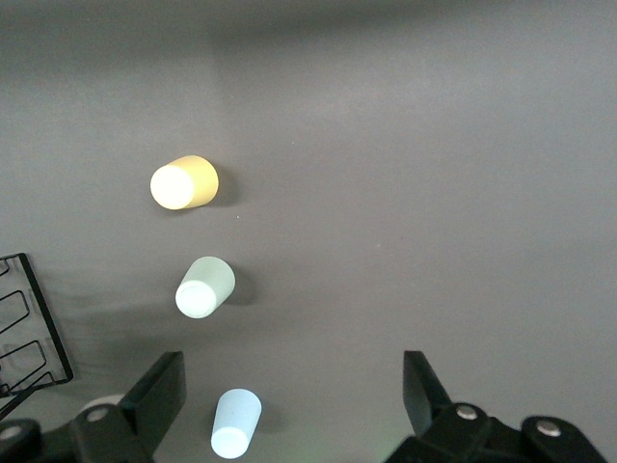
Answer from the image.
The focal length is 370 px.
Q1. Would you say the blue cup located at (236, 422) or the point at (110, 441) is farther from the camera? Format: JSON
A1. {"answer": "blue cup located at (236, 422)"}

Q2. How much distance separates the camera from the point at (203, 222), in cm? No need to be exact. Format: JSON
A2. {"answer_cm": 57}

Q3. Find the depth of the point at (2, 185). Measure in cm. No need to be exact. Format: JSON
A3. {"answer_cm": 56}

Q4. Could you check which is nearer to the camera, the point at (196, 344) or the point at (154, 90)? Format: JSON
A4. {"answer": "point at (154, 90)"}

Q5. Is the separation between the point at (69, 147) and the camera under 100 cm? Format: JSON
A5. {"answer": true}

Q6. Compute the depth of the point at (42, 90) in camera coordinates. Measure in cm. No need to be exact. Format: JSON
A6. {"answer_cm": 53}

